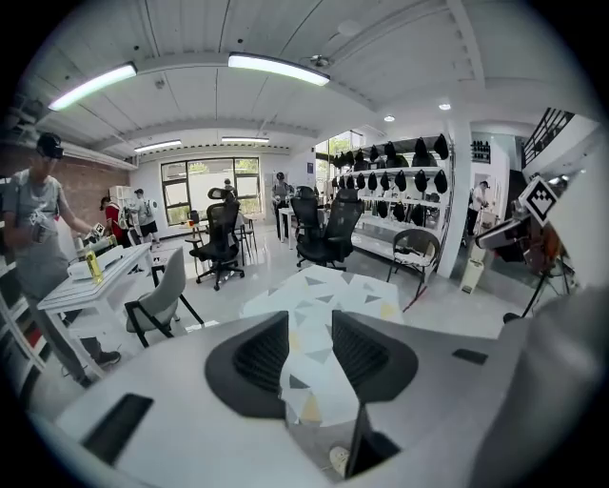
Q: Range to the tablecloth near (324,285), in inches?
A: approx. 23.7 inches
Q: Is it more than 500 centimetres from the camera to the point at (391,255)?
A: no
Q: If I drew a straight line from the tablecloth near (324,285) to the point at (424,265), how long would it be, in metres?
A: approx. 1.226 metres
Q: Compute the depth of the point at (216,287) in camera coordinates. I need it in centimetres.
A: approx. 151.1 centimetres
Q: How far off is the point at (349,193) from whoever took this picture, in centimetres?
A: approx. 161.5 centimetres
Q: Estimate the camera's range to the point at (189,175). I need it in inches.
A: approx. 144.8 inches
